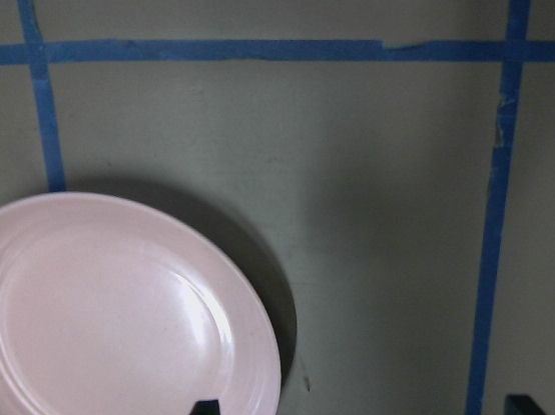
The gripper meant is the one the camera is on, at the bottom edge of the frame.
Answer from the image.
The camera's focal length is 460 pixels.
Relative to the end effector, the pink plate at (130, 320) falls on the left.
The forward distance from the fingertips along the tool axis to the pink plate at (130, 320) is 0.10 meters.
